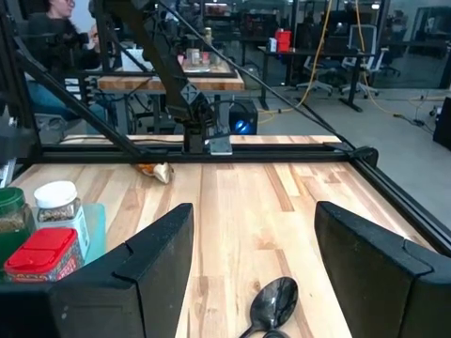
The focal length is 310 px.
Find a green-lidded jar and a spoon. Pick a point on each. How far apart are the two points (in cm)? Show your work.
Green-lidded jar: pixel (9, 224), depth ≈ 35.1 cm
Spoon: pixel (274, 301), depth ≈ 34.5 cm
Offset across the image ≈ 31.8 cm
Depth offset = 35.1 - 34.5 = 0.6 cm
Straight-line distance = √(offset across the image² + depth offset²) = √(31.8² + 0.6²) = 31.8 cm
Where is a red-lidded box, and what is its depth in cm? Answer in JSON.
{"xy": [47, 258], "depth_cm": 30.3}
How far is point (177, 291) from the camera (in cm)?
8.3
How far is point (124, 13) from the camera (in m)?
0.48
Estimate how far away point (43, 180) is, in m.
0.61
